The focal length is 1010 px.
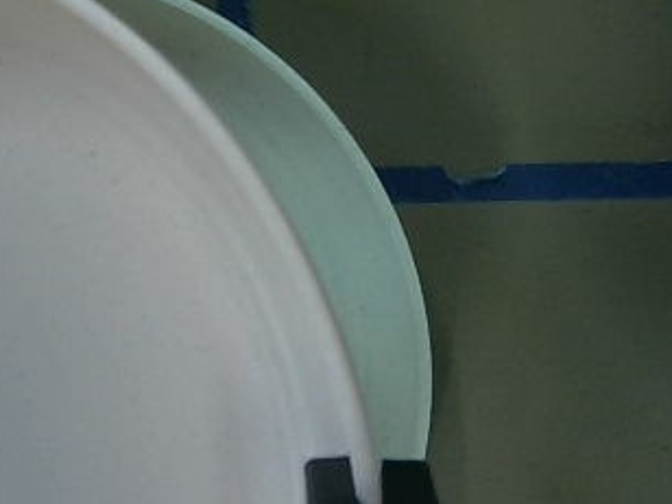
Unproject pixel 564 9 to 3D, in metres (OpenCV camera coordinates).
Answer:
(0.061, -0.065, 0.267)

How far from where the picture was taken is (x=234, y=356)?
0.175 meters

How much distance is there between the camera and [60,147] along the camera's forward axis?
0.172 meters

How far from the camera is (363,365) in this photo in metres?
0.256

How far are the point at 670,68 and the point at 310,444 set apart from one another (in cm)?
15.8

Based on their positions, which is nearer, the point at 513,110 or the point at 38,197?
the point at 38,197

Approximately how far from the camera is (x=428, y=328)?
275mm

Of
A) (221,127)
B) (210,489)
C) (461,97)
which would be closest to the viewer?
(221,127)

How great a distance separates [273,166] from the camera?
246 mm

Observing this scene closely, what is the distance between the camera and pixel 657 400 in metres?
0.283

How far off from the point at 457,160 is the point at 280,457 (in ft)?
0.387

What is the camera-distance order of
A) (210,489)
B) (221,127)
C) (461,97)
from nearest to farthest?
(221,127)
(210,489)
(461,97)

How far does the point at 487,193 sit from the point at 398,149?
27mm

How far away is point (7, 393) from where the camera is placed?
0.606 ft

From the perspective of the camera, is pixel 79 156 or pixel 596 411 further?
pixel 596 411

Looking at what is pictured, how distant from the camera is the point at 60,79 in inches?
6.57

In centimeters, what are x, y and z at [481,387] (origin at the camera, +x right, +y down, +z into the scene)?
(3.9, 3.6, 27.9)

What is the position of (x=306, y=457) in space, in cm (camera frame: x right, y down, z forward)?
(-0.5, 3.5, 17.5)

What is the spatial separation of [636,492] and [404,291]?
94 mm

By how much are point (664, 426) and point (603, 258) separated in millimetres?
49

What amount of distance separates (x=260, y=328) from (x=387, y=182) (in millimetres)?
105

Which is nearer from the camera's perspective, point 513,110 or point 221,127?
point 221,127

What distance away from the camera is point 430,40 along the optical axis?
0.870 ft
